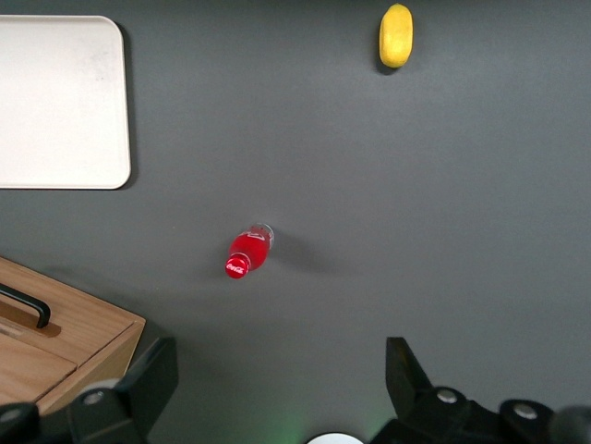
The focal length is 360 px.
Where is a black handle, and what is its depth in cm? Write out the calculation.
Pixel: (31, 302)
Opposite edges: (9, 286), (48, 321)
Apparent span = √((48 - 9)² + (321 - 286)²) = 52 px
Physical span ≈ 7.9 cm
Distance from the camera = focal length · physical span / apparent span = 360 · 7.9 / 52 = 54.7 cm
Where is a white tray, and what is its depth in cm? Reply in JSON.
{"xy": [54, 102], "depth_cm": 57.5}
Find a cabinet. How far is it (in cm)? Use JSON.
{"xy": [83, 338], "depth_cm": 52.0}
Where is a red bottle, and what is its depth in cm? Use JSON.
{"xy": [250, 251], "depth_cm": 46.7}
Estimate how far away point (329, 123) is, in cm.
57.7
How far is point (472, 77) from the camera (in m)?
0.563
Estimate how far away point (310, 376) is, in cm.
64.8
